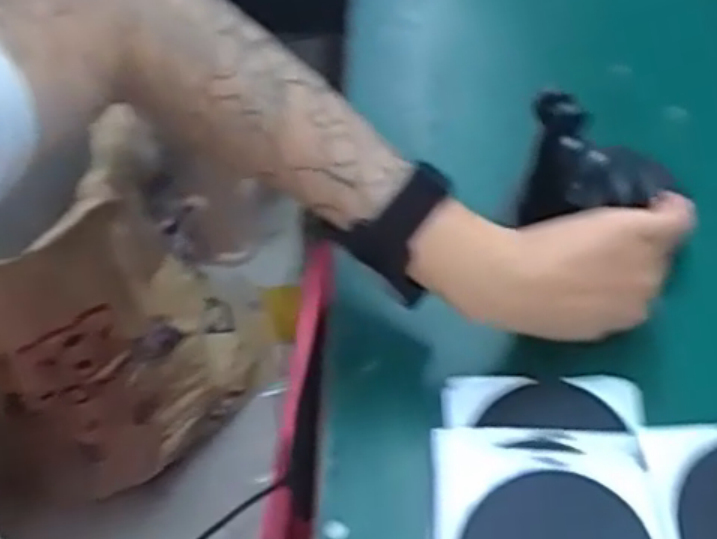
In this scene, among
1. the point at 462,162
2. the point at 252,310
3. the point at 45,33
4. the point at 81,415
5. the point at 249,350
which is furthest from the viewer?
the point at 252,310

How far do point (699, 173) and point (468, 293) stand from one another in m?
0.306

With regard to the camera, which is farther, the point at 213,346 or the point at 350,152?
the point at 213,346

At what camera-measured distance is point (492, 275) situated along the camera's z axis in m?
0.441

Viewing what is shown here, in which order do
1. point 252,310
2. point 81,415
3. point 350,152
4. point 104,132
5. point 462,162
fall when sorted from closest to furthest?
1. point 350,152
2. point 462,162
3. point 104,132
4. point 81,415
5. point 252,310

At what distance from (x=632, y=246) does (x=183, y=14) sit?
0.246 meters

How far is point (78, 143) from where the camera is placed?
75.4cm

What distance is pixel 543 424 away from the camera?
488mm

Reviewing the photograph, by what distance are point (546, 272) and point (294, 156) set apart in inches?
5.39

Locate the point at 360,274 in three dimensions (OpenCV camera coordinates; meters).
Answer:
(0.002, 0.003, 0.553)

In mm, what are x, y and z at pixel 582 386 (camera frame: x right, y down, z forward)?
(128, 67, 502)

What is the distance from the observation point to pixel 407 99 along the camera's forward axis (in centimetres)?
66.6

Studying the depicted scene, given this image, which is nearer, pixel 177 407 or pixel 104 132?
pixel 104 132

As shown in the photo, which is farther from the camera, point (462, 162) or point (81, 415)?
point (81, 415)

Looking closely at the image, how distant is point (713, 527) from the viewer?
1.401ft

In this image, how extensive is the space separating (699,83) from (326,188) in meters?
0.360

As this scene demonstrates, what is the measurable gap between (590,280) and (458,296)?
6.8 centimetres

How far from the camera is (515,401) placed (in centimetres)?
49.8

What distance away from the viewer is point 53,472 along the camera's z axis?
102.5cm

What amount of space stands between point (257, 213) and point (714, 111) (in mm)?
904

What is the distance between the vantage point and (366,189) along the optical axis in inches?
16.90

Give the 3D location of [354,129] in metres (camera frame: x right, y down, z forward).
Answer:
(-0.002, -0.067, 0.429)

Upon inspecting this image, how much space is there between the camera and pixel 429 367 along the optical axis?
1.716ft
